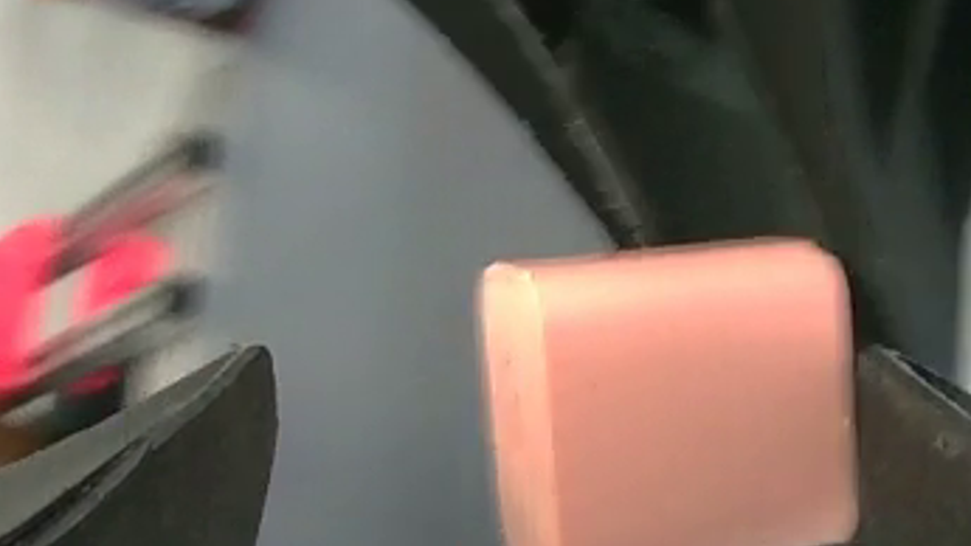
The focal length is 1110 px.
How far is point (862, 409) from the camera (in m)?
0.14
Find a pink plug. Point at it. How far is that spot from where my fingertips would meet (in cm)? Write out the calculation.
Where the fingertips would meet: pixel (563, 375), depth ~ 14.9 cm
Pink plug: pixel (668, 381), depth ~ 13.7 cm
Ahead = object depth - fingertip depth = 13.7 - 14.9 = -1.2 cm
Right of the fingertips ~ 1.3 cm
Down from the fingertips ~ -0.1 cm
Total distance = sqrt(ahead**2 + right**2 + down**2) = sqrt((-1.2)**2 + 1.3**2 + (-0.1)**2) = 1.8 cm
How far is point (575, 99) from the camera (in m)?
0.16
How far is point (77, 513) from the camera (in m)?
0.09
